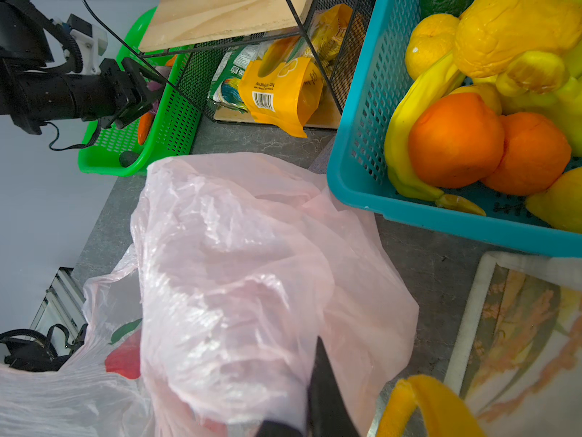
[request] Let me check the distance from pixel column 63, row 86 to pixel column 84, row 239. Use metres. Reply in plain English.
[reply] Straight-line distance, pixel column 63, row 86 to pixel column 84, row 239: 0.439 metres.
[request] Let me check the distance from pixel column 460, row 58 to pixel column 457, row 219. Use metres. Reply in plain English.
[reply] Straight-line distance, pixel column 460, row 58 to pixel column 457, row 219: 0.149 metres.
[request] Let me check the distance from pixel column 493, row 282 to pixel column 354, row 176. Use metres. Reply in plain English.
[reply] Straight-line distance, pixel column 493, row 282 to pixel column 354, row 176: 0.162 metres.
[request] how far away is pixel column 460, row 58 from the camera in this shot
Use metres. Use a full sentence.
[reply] From the lens, pixel column 460, row 58 is about 0.212 metres away.
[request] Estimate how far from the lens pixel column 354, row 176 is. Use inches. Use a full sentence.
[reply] From where the picture was taken, pixel column 354, row 176 is about 9.7 inches away.
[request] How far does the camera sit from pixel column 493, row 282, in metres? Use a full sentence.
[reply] Measured from the camera, pixel column 493, row 282 is 0.223 metres away.
